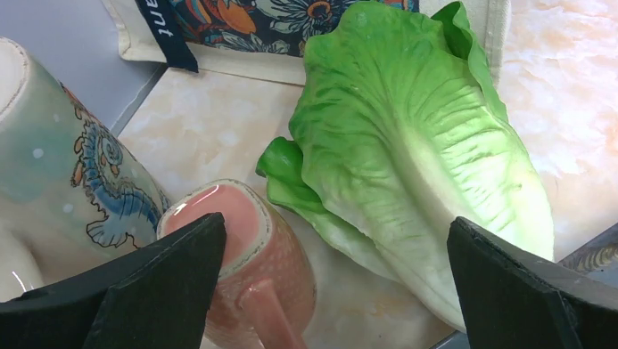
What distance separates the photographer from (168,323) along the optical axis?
103 mm

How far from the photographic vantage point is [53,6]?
0.31 meters

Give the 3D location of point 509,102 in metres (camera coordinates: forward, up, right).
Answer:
(0.288, 0.056, 0.155)

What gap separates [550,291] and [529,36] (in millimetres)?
327

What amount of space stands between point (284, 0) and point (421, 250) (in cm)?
17.4

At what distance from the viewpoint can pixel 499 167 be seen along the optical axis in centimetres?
15.8

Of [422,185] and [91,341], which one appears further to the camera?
[422,185]

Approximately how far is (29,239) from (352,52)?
0.16 metres

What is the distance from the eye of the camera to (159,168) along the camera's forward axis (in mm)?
288

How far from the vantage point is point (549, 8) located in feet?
1.14

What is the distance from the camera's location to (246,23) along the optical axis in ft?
0.91

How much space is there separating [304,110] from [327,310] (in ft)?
0.37

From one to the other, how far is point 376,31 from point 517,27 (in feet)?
0.73

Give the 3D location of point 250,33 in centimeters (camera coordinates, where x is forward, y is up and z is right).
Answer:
(28.7, 10.4, -4.3)

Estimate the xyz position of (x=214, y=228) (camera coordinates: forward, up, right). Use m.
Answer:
(0.139, -0.019, -0.033)

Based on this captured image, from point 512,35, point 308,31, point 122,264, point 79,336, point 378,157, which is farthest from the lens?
point 512,35

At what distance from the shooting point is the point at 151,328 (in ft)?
0.31

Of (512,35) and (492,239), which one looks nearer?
(492,239)

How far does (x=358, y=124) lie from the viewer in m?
0.18

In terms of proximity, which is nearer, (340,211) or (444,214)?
(444,214)

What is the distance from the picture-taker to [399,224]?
162 mm

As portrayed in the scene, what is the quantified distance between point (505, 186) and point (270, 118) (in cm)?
19.1

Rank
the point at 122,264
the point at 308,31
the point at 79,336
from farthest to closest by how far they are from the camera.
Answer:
1. the point at 308,31
2. the point at 122,264
3. the point at 79,336
